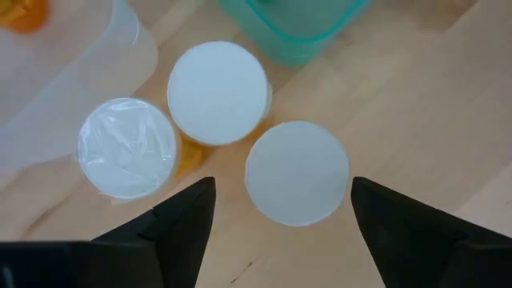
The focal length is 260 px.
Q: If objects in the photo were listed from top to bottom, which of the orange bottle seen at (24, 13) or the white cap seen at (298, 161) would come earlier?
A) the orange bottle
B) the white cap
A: A
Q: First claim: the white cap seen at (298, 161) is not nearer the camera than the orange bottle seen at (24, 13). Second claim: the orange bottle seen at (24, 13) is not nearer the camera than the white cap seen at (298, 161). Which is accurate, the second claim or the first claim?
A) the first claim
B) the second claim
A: B
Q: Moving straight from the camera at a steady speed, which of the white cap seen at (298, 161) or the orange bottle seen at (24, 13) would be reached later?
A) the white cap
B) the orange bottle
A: B
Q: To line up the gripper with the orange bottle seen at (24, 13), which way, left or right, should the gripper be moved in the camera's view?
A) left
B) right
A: A
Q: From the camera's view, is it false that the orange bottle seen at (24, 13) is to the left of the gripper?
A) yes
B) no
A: B
